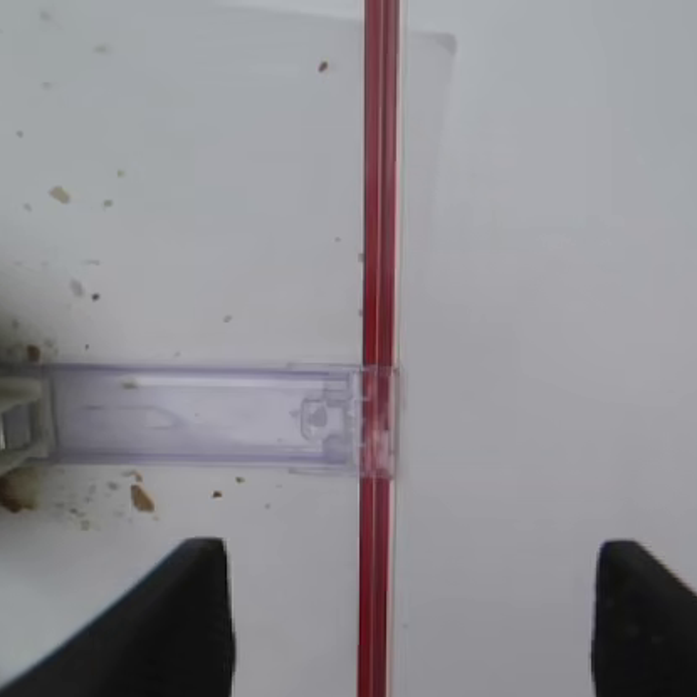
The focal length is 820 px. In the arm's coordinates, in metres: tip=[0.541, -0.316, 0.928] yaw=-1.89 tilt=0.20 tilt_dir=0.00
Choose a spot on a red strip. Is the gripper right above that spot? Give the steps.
Red strip: at (378, 336)
Where the gripper would land: (440, 389)
Error right in the image: about -0.021 m
Error up in the image: about 0.017 m
Image right, in the arm's axes = (cos(yaw), sin(yaw)) = (cos(-1.89), sin(-1.89)) = (-0.314, -0.949)
Image up, in the arm's axes = (-sin(yaw), cos(yaw)) = (0.949, -0.314)
Move = error right * image right + error up * image up = -0.021 * (-0.314, -0.949) + 0.017 * (0.949, -0.314) = (0.023, 0.015) m
New position = tip + move = (0.541, -0.316) + (0.023, 0.015) = (0.564, -0.301) m
Distance to move = sqrt(0.023^2 + 0.015^2) = 0.027 m
Lined up (within 0.02 m)? 0.027 >= 0.02, so no
